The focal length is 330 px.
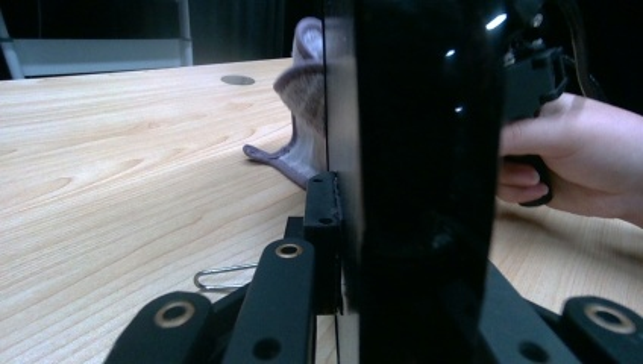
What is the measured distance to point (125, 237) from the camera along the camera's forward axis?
19.8 cm

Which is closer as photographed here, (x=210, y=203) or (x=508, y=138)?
(x=508, y=138)

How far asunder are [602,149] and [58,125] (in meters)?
0.425

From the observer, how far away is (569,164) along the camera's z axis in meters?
0.209

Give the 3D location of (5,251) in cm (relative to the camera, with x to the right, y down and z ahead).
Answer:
(-17.1, 3.7, 17.7)

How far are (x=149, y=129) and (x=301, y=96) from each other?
0.179 meters

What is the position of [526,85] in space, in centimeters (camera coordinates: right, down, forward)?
(12.1, -5.7, 19.3)

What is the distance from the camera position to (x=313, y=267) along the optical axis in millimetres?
71

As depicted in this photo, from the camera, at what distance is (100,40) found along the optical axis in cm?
148.7

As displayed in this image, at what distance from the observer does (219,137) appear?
325 mm

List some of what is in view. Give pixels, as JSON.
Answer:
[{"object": "wire paperclip", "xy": [220, 276]}]

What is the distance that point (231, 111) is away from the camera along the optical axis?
383 millimetres

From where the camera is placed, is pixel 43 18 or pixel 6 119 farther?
pixel 43 18

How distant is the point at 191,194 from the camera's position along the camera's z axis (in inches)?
9.54

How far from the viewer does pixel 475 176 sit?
48 mm

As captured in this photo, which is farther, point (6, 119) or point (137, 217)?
point (6, 119)

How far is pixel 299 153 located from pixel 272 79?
0.271m

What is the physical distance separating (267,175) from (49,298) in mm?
162
